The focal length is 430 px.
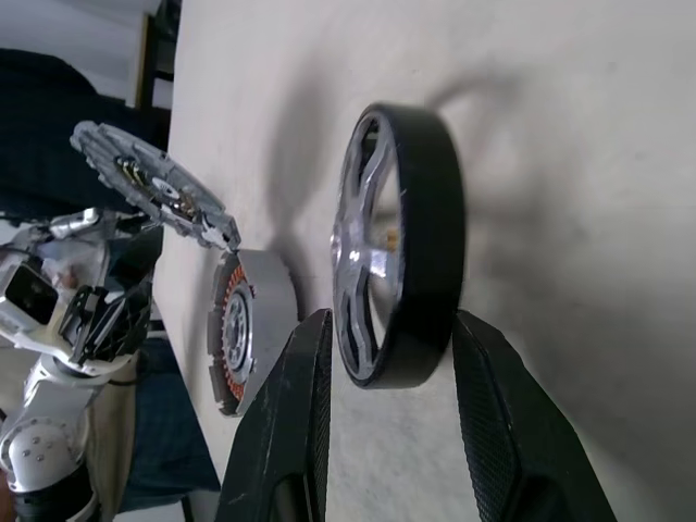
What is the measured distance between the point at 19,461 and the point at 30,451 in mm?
10

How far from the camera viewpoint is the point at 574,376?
0.301ft

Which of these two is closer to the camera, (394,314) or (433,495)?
(394,314)

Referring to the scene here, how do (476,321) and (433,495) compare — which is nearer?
(476,321)

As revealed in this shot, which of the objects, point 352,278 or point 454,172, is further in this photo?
point 352,278

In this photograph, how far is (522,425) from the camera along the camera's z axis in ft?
0.219

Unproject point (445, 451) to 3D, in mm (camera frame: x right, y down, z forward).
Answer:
(30, 57, 124)

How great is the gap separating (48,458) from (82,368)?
0.371ft

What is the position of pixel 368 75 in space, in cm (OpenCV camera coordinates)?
(1.0, -7.7, 18.0)

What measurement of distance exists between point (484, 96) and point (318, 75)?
12.7 cm

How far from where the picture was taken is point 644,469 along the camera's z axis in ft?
0.263

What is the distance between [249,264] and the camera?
22.6 cm

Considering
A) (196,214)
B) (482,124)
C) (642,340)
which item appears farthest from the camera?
(196,214)

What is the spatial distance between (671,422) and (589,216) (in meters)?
0.042

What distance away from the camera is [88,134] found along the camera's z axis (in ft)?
0.675

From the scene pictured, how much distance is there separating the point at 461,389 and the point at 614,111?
0.067 metres

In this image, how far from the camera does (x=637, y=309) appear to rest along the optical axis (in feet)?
0.272

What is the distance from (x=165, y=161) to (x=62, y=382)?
23.7 cm

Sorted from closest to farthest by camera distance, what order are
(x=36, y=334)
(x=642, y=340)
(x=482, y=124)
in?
(x=642, y=340) < (x=482, y=124) < (x=36, y=334)

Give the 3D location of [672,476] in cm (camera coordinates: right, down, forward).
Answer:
(6.0, 4.0, 7.6)

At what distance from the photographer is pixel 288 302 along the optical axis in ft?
0.712

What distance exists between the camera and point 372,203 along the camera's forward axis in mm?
128

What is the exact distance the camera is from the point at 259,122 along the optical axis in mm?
297
